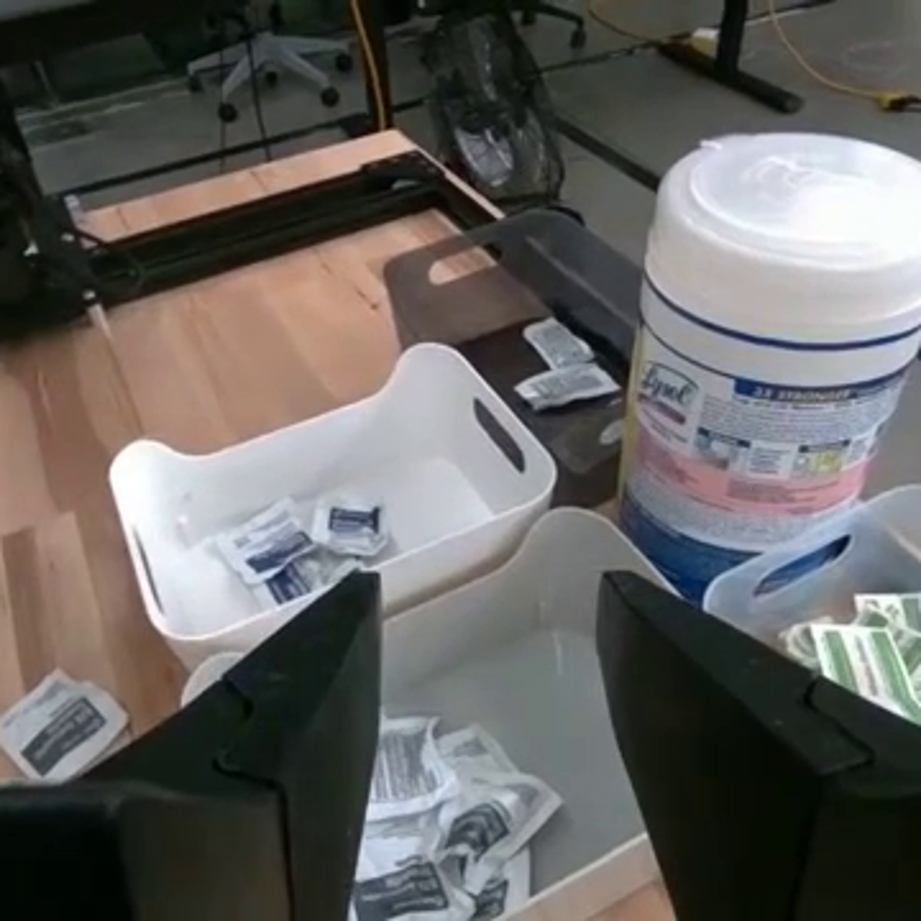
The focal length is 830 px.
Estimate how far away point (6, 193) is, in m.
0.58
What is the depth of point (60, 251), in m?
0.67
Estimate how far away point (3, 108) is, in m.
0.88
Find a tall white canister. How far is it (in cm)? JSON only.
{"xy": [807, 221], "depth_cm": 28.2}
